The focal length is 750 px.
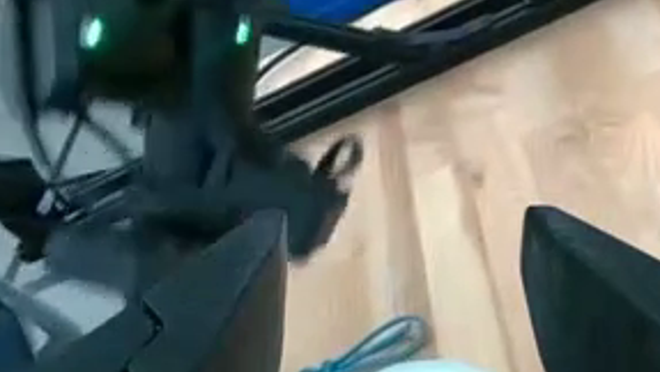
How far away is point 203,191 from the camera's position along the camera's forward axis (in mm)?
370

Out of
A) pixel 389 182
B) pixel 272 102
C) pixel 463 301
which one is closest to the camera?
pixel 463 301

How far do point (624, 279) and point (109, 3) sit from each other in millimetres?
278

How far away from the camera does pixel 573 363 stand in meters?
0.091

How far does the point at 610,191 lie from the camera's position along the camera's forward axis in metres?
0.506

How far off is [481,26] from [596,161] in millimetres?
202

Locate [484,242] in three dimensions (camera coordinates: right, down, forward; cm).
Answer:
(10.9, 3.9, 53.5)

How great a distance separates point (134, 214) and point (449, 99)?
1.292 ft

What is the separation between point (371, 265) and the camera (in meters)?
0.577

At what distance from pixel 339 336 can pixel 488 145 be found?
191mm

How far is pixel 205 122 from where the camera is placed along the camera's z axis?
36.6cm

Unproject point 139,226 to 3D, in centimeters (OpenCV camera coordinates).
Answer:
(-8.2, 1.7, 32.6)

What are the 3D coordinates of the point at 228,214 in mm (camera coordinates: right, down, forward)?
(-50, 13, 370)

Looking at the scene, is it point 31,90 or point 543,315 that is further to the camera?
point 31,90

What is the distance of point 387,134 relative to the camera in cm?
67.5

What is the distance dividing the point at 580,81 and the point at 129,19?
15.50 inches

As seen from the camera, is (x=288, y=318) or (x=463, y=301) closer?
(x=463, y=301)

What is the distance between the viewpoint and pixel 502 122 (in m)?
0.606

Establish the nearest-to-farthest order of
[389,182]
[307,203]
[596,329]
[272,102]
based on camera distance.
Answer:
1. [596,329]
2. [307,203]
3. [389,182]
4. [272,102]

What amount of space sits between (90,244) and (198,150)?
70 millimetres

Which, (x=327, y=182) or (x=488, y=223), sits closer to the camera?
(x=327, y=182)

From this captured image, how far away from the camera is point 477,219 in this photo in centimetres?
55.1

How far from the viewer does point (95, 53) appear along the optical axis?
12.35 inches
